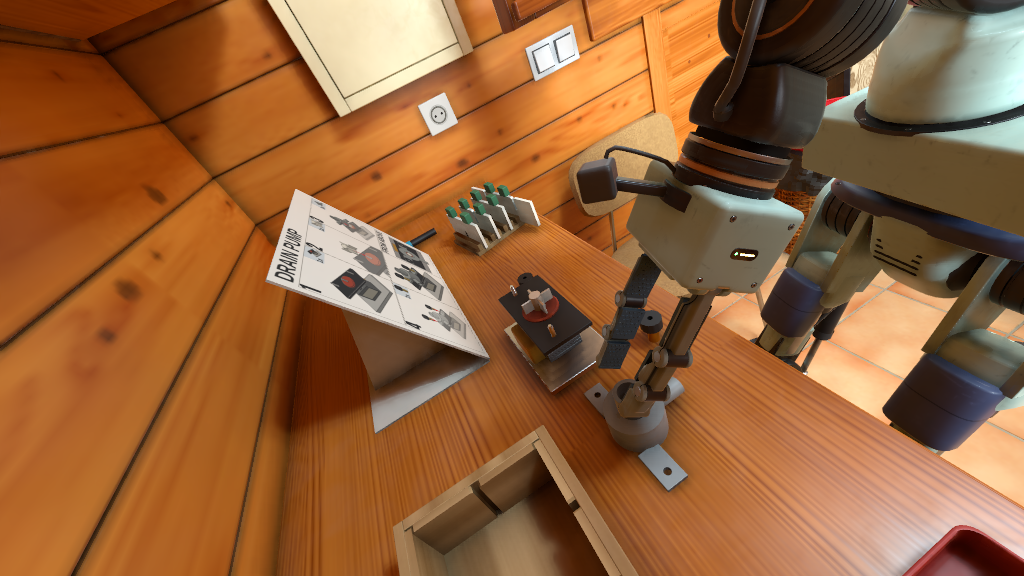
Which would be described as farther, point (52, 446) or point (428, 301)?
point (428, 301)

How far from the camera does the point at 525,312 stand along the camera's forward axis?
483mm

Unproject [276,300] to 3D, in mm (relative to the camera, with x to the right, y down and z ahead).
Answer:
(-525, 28, 827)

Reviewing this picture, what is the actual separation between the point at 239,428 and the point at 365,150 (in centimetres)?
73.9

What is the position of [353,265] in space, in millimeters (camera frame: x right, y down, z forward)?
(-236, -33, 552)

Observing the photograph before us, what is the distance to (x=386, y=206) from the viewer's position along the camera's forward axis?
1.075m

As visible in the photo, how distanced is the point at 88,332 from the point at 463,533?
0.440 metres

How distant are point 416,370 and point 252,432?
237 mm

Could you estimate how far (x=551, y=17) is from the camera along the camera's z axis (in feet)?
3.380

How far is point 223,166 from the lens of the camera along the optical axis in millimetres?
886

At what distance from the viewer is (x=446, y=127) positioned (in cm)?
103.8

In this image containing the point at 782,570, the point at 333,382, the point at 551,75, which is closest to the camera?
the point at 782,570

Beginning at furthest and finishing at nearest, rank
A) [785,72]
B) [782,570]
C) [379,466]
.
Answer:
1. [379,466]
2. [782,570]
3. [785,72]

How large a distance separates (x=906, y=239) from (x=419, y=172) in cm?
102.1

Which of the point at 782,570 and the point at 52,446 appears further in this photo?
the point at 52,446

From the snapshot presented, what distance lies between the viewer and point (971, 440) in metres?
0.974

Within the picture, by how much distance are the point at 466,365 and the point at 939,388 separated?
66.7cm

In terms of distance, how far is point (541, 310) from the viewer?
48.4 cm

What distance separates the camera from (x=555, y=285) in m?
0.633

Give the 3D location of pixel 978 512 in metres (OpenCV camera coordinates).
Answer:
(0.332, 0.160, 0.264)

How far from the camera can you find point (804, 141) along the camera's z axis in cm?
21.9

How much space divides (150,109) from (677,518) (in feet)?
3.865

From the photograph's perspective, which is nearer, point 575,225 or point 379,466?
point 379,466
